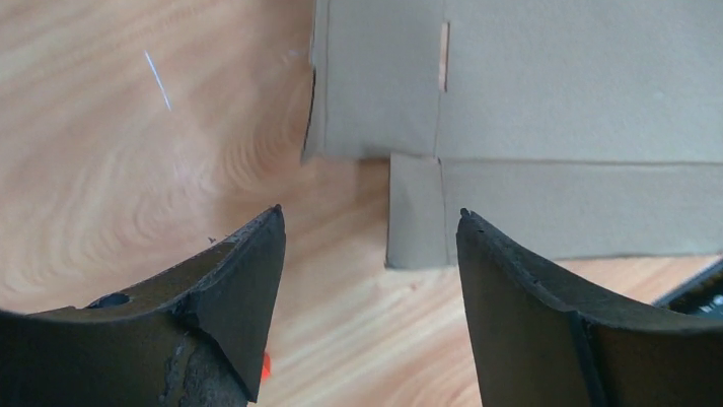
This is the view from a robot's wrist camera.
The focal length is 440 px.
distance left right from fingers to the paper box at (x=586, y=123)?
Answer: 4.1 in to the right
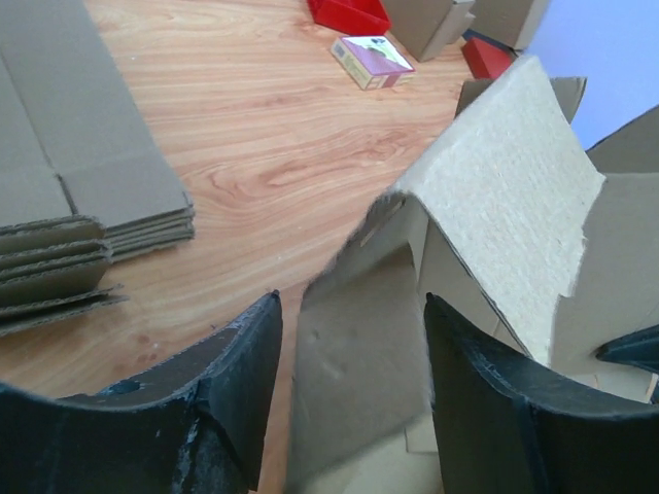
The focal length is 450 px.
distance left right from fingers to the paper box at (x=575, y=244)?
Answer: 2.4 in to the right
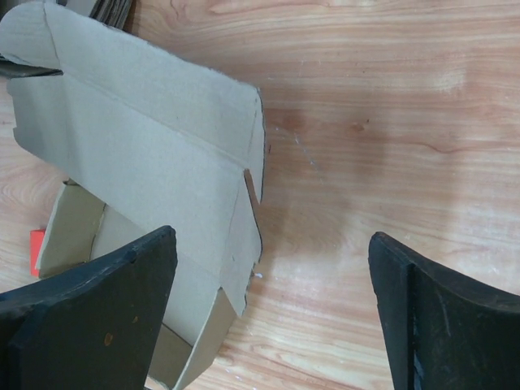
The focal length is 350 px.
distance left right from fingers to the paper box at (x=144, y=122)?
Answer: 3.5 in to the left
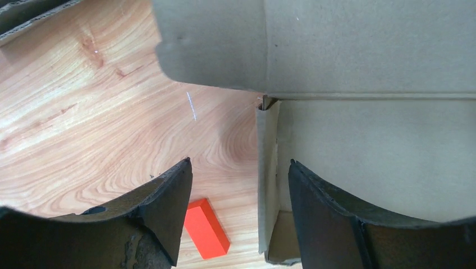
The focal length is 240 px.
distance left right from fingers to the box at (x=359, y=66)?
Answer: 2.0 in to the right
